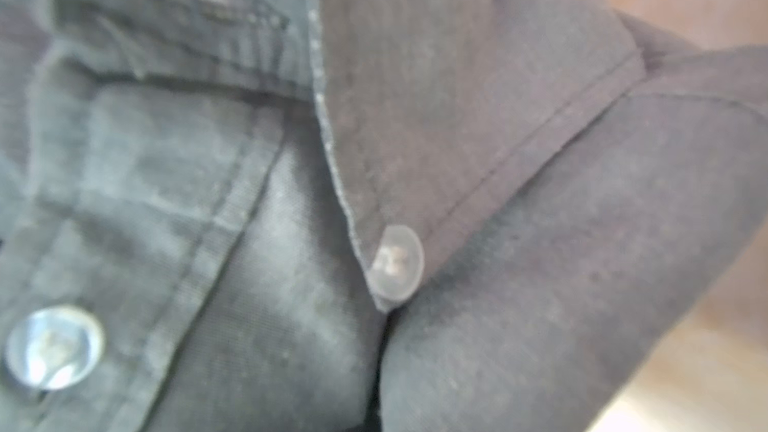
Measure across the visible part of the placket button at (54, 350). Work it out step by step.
True size ≈ 1.3 cm
Opposite edges: (44, 308), (64, 388)
Size in the image = sqrt((64 - 44)^2 + (388 - 308)^2) = 82 px
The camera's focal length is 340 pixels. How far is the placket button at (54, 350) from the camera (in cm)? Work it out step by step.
Depth = focal length * true size / size in the image = 340 * 1.3 / 82 = 5.4 cm
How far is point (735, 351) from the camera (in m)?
0.126
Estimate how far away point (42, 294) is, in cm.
5.5
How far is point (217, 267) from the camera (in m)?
0.062
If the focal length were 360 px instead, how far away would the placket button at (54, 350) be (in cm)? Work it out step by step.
Depth = focal length * true size / size in the image = 360 * 1.3 / 82 = 5.7 cm
